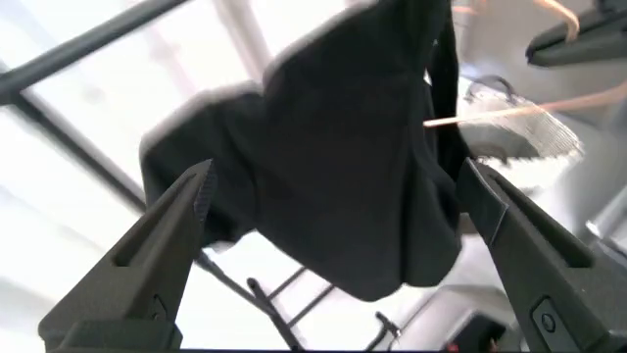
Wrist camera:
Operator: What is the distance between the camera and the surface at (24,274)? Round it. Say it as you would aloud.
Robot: one hundred two centimetres
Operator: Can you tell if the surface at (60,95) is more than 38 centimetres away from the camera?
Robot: yes
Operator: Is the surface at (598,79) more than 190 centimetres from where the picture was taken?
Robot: no
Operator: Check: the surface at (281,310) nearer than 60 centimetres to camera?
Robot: no
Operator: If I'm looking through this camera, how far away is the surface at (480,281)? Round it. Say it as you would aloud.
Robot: one hundred fifteen centimetres
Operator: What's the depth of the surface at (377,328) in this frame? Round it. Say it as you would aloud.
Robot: one hundred fourteen centimetres
